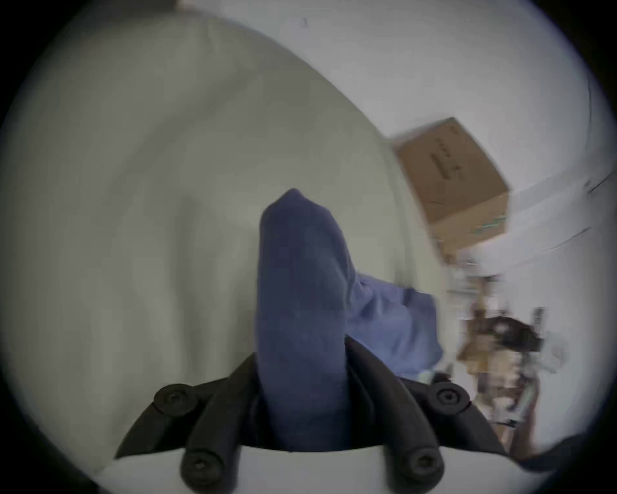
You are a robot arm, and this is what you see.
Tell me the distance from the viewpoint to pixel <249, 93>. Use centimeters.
21.9cm.

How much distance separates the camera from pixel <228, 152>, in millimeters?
166mm.

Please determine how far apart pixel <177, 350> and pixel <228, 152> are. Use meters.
0.183m.

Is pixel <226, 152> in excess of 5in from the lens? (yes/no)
Yes.

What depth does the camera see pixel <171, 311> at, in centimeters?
9.8cm.

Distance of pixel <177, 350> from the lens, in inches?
3.6in.

